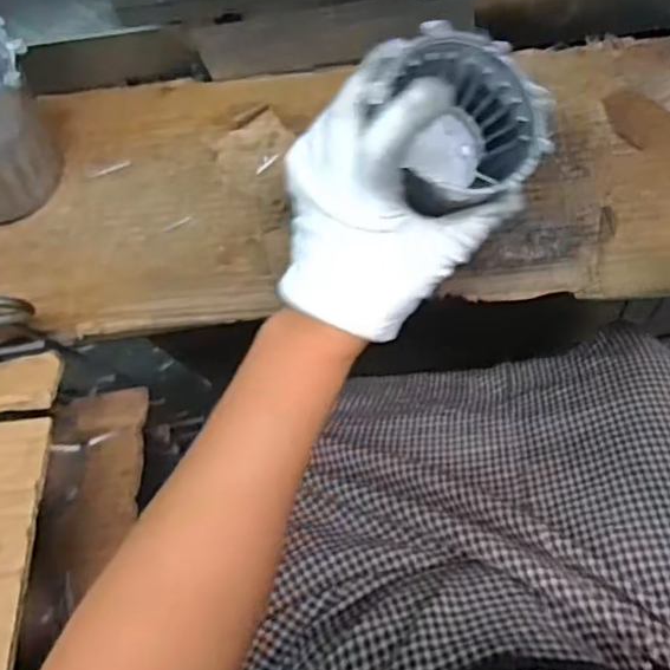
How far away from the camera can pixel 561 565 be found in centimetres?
49.6

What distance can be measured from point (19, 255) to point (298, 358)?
26.0cm

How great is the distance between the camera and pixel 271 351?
38.7cm

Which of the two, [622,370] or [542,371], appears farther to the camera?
[542,371]

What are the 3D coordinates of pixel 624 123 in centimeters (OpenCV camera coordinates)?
(21.3, -15.5, 47.0)

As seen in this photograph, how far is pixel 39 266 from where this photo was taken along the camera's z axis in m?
0.53

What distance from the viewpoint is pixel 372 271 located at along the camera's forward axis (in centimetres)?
38.1

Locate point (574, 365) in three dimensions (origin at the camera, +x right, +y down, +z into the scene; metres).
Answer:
(0.245, 0.029, 0.693)

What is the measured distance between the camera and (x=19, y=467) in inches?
19.18

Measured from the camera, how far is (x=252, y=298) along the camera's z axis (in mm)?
492

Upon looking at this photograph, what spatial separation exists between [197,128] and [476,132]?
0.24m

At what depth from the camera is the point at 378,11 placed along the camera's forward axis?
494 millimetres

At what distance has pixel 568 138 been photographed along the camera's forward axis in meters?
0.48

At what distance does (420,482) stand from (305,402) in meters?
0.26

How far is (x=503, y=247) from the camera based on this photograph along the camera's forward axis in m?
0.46

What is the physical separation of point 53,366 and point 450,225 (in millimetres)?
295

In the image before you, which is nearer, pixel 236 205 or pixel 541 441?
pixel 236 205

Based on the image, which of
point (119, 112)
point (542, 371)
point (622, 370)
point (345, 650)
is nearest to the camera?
point (345, 650)

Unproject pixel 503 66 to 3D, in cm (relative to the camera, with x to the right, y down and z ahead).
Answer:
(9.6, -15.4, 37.2)

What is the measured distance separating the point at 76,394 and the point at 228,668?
36.7cm

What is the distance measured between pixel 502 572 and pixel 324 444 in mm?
231

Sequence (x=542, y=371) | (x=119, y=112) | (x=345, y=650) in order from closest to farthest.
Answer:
(x=345, y=650), (x=119, y=112), (x=542, y=371)

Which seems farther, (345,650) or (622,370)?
(622,370)
